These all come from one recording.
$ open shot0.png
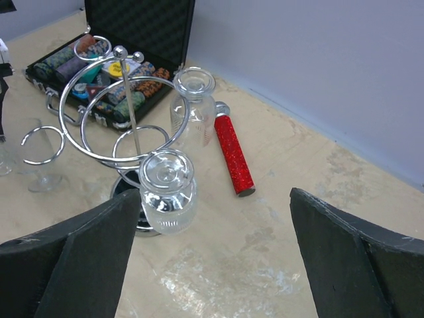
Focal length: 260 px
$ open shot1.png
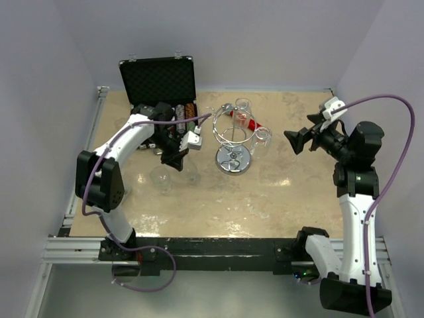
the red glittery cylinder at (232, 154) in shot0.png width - 3.8 centimetres.
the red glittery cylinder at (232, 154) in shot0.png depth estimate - 53.6 centimetres.
